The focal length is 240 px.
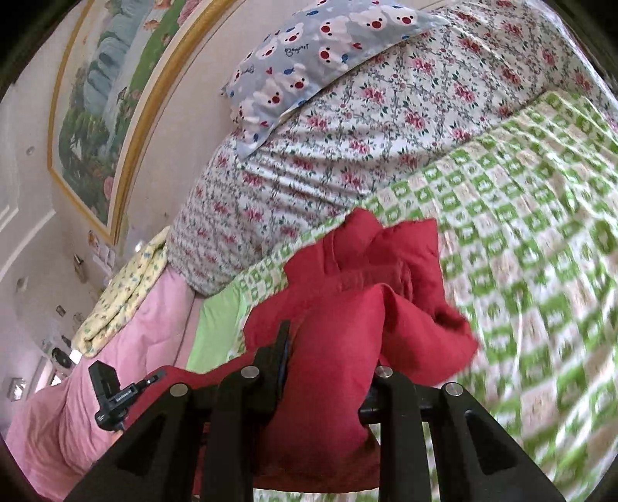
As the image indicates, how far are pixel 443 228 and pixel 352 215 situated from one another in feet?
0.661

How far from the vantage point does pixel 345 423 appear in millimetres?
64

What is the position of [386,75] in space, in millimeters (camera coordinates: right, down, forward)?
(163, -423, 390)

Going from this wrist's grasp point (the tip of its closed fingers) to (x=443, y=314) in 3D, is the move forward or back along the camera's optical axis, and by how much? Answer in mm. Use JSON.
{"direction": "forward", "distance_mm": 127}

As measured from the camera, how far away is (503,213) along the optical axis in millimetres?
284

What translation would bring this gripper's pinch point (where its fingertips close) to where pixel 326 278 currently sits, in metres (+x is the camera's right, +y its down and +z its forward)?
(0.021, -0.012, 0.275)

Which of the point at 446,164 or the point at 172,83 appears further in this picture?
the point at 172,83

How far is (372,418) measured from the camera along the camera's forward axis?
0.229 feet

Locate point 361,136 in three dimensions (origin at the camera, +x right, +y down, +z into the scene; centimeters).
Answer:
(11.0, -29.4, 48.3)

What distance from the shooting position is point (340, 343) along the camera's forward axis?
0.282 feet

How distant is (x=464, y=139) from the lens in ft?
1.298

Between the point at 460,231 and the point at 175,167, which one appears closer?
the point at 460,231

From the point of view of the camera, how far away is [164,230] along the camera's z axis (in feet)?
3.065

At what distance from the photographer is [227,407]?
0.062 metres

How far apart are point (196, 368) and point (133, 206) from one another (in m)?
0.977

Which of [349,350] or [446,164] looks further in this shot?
[446,164]

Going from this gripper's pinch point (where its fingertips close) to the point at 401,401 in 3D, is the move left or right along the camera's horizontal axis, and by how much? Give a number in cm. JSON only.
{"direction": "right", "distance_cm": 2.7}

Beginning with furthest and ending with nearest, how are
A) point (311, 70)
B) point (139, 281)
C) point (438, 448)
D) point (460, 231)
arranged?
1. point (139, 281)
2. point (311, 70)
3. point (460, 231)
4. point (438, 448)

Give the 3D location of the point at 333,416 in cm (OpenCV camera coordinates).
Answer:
(0.7, 4.8, 6.4)

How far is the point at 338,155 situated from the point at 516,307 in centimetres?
45.9

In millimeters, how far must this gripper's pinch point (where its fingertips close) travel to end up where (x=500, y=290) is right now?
262

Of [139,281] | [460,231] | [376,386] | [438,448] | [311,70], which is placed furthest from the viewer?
[139,281]

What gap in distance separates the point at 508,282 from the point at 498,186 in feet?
0.671

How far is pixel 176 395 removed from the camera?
6.4 centimetres

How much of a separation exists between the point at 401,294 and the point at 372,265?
3.12 inches

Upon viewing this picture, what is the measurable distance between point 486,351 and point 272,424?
25.8cm

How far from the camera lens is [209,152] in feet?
2.517
